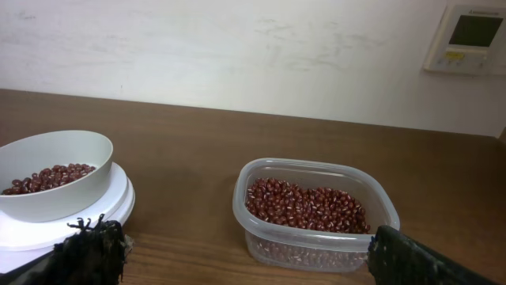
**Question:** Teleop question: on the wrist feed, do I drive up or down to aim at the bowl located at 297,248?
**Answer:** Per the wrist feed, pointing the jaws at the bowl located at 297,248 needs a move down.

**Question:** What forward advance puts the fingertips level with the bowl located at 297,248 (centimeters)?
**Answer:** The forward offset of the bowl located at 297,248 from the gripper's fingertips along the approach axis is 10.4 centimetres.

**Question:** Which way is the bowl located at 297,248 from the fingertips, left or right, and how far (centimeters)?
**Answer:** Laterally, the bowl located at 297,248 lies away from the gripper tips by 4.3 centimetres right.

